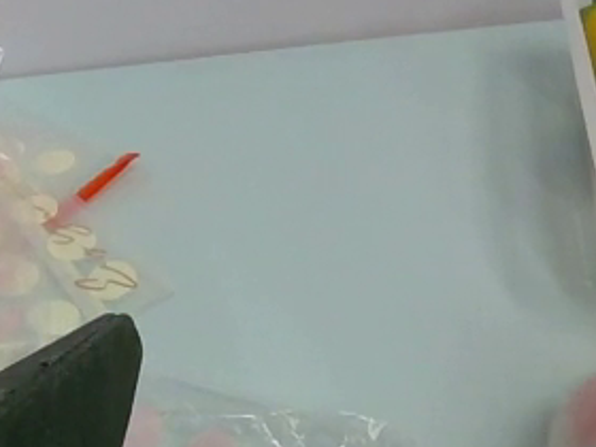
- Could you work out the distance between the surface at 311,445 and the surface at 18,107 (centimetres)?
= 37.2
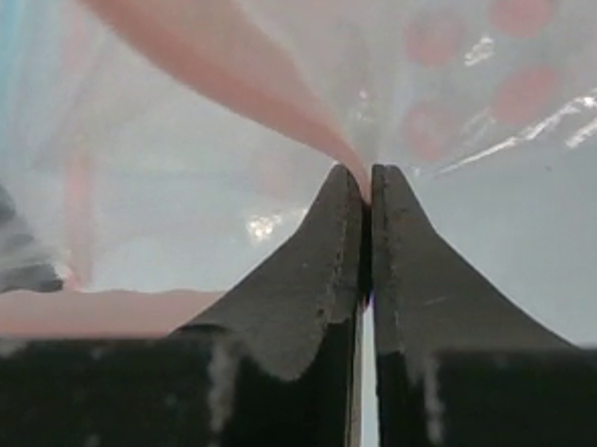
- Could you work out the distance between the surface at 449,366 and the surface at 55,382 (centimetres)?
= 1.9
